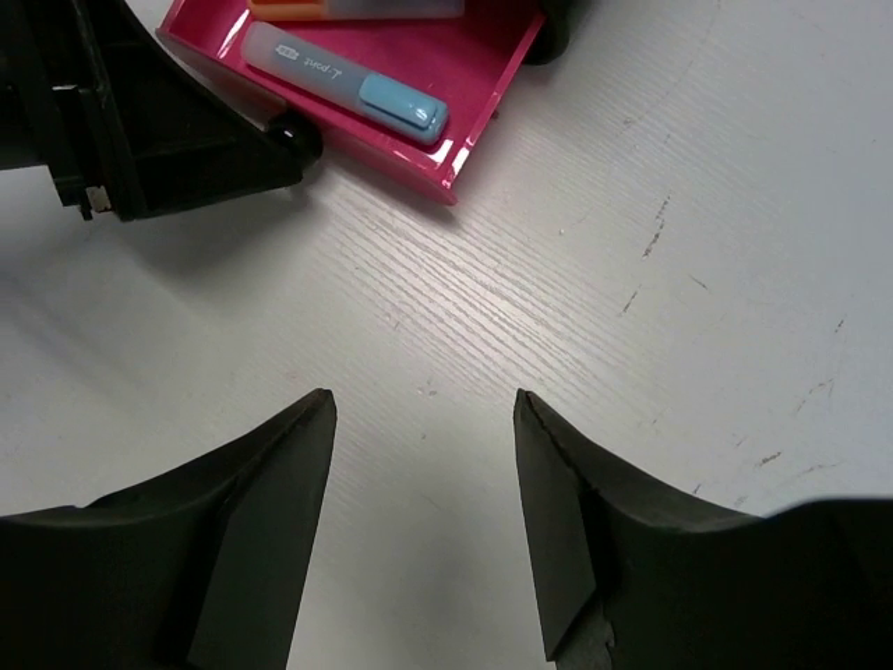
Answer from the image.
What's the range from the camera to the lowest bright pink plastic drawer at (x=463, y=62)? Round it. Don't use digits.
twelve inches
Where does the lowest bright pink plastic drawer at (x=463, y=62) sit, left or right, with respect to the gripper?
right
